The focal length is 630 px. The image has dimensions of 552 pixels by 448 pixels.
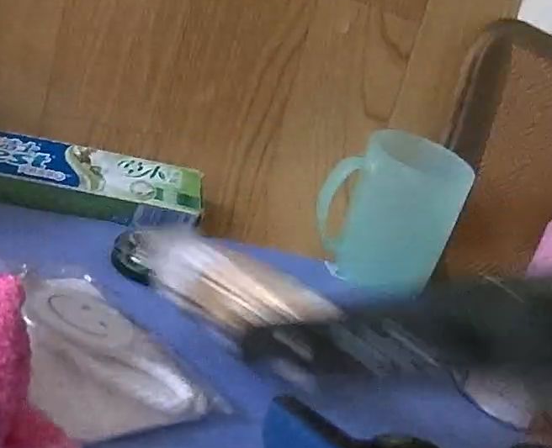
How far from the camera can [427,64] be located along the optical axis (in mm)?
476

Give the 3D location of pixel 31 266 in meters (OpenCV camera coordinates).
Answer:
(-0.123, 0.021, 0.300)

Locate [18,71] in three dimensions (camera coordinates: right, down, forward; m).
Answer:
(-0.182, -0.114, 0.415)

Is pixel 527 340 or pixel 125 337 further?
pixel 125 337

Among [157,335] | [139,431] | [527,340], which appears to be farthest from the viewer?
[157,335]

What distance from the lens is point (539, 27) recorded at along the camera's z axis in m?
0.494

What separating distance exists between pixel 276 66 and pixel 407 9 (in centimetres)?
11.4

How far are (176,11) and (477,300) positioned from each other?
34.3 centimetres

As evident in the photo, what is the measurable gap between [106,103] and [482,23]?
0.305 metres

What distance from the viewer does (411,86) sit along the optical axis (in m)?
0.480

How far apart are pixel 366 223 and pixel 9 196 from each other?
232mm

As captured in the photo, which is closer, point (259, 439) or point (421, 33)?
point (259, 439)

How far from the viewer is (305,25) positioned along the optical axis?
0.447 metres

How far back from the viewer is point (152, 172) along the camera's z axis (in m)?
0.413

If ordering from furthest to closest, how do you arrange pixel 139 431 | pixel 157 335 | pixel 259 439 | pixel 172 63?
1. pixel 172 63
2. pixel 157 335
3. pixel 259 439
4. pixel 139 431

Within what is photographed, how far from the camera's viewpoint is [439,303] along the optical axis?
6.09 inches

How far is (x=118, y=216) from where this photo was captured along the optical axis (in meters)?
0.385

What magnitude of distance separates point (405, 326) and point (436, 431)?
141 millimetres

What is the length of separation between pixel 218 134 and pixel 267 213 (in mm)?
73

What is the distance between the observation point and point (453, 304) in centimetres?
15.3

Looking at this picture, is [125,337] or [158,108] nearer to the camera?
[125,337]

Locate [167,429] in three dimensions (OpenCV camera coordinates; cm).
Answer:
(-3.9, 7.6, 22.0)

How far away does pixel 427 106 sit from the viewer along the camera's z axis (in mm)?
487
